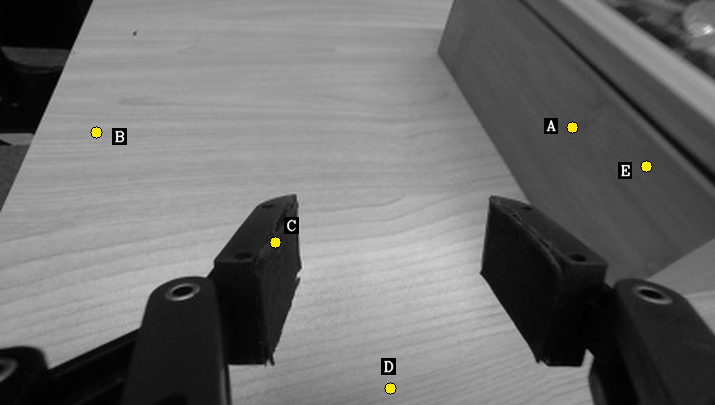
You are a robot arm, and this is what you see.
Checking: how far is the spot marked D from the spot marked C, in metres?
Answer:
I get 0.094 metres.
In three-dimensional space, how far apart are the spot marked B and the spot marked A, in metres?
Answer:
Just about 0.252 metres.
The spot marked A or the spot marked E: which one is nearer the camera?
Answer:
The closer one is the spot marked E.
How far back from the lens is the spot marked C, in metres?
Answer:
Approximately 0.080 metres.
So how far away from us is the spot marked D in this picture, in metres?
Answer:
It's about 0.142 metres away.
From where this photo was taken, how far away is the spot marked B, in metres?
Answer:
I'd estimate 0.203 metres.
